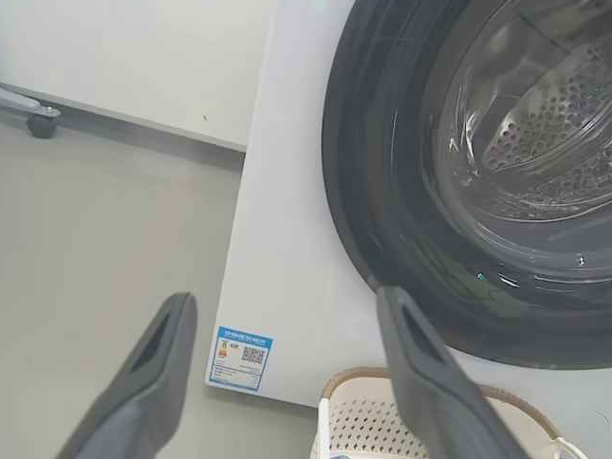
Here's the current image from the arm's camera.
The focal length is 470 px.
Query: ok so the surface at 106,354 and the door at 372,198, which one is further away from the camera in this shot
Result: The surface at 106,354
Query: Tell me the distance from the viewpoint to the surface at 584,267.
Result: About 46.6 cm
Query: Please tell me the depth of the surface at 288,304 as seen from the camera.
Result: About 50.8 cm
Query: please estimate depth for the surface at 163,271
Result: About 77.1 cm
